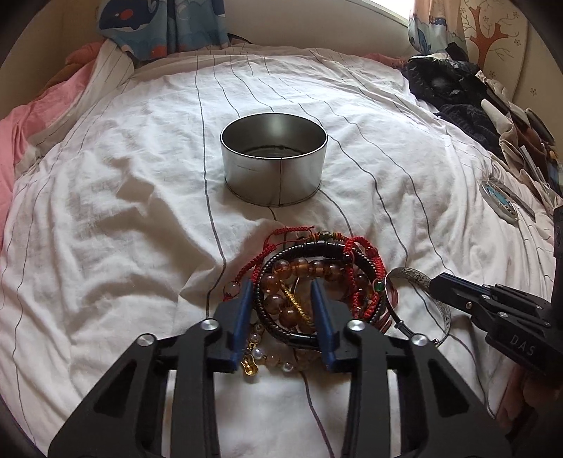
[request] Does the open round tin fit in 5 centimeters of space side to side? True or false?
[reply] false
